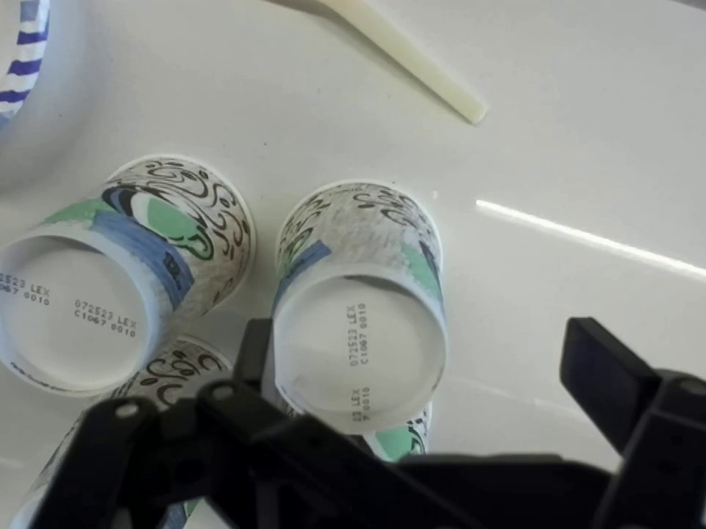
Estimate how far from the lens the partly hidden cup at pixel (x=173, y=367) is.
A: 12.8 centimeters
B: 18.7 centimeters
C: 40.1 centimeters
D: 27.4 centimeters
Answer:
D: 27.4 centimeters
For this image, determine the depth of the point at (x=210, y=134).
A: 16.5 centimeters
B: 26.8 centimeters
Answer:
B: 26.8 centimeters
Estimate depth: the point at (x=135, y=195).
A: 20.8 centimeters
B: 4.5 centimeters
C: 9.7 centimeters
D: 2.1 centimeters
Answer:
A: 20.8 centimeters
